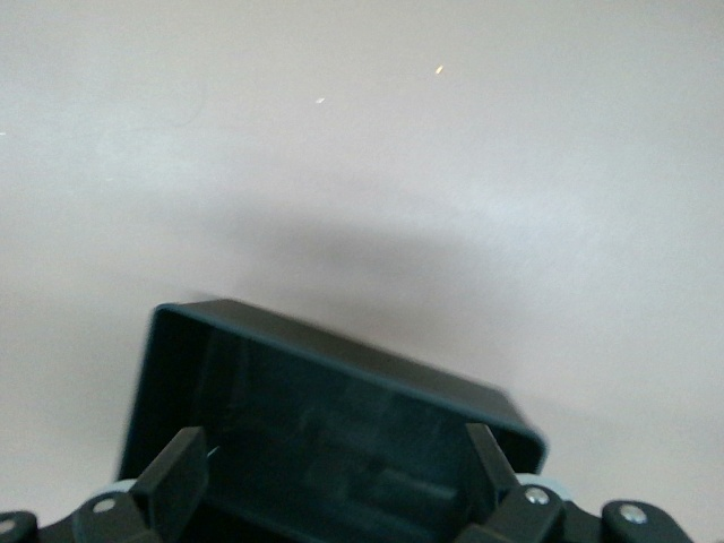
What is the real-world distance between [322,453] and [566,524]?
376mm

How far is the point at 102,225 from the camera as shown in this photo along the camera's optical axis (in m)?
0.478

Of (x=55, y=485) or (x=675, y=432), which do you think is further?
(x=55, y=485)

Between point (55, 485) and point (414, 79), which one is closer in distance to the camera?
point (414, 79)

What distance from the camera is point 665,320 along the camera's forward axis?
39.1 centimetres

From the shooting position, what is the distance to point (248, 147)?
44.3cm

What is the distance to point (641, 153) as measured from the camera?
38.2 cm

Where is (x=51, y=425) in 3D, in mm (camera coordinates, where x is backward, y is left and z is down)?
(-511, 369, 180)

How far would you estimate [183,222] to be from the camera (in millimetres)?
461

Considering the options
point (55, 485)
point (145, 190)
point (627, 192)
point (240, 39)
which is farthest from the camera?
point (55, 485)

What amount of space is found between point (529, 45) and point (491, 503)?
398mm

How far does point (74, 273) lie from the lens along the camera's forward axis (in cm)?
48.8

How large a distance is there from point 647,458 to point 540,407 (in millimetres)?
106

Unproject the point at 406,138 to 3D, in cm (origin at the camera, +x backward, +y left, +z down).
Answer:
(-41.5, -4.0, -12.8)

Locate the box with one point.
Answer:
(339,356)

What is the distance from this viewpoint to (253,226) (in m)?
0.448

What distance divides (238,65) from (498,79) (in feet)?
0.834

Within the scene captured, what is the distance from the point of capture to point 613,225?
391mm
